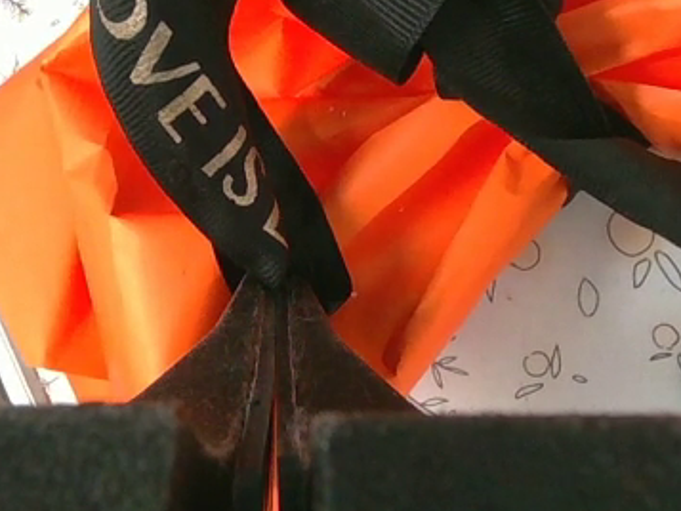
1. Is the spot at (65,23) at a shallower depth than the spot at (495,65)?
No.
2. What is the depth value of the spot at (365,174)?
I'd say 5.5 in.
3. Say the depth of the spot at (353,267).
5.7 in, roughly.
4. Find the depth of the spot at (292,124).
Looks like 6.0 in.
5. The spot at (483,330) vs the spot at (474,48): is the first one nearer the camera?
No.
